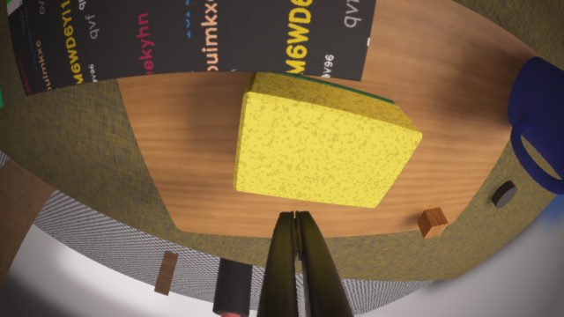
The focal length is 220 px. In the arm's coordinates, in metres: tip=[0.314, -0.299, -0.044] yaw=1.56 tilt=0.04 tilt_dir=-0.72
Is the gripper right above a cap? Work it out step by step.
Cap: pixel (504, 194)
Going straight down, the gripper lands at: (292, 175)
Offset right in the picture ~ 0.272 m
Offset up in the picture ~ -0.032 m
Picture right, in the arm's axes = (cos(yaw), sin(yaw)) = (cos(1.56), sin(1.56)) = (0.011, 1.000)
Picture up, in the arm's axes = (-sin(yaw), cos(yaw)) = (-1.000, 0.011)
Move = offset right * picture right + offset up * picture up = 0.272 * (0.011, 1.000) + (-0.032) * (-1.000, 0.011) = (0.035, 0.272) m
New position = tip + move = (0.314, -0.299) + (0.035, 0.272) = (0.349, -0.027) m
Length of the move = sqrt(0.035**2 + 0.272**2) = 0.274 m
Lined up (within 0.02 m)? 0.274 >= 0.02, so no
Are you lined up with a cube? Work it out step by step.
Cube: pixel (432, 223)
Going straight down, the gripper lands at: (292, 175)
Offset right in the picture ~ 0.148 m
Offset up in the picture ~ -0.054 m
Picture right, in the arm's axes = (cos(yaw), sin(yaw)) = (cos(1.56), sin(1.56)) = (0.011, 1.000)
Picture up, in the arm's axes = (-sin(yaw), cos(yaw)) = (-1.000, 0.011)
Move = offset right * picture right + offset up * picture up = 0.148 * (0.011, 1.000) + (-0.054) * (-1.000, 0.011) = (0.056, 0.147) m
New position = tip + move = (0.314, -0.299) + (0.056, 0.147) = (0.370, -0.152) m
Length of the move = sqrt(0.056**2 + 0.147**2) = 0.157 m
Lined up (within 0.02 m)? 0.157 >= 0.02, so no
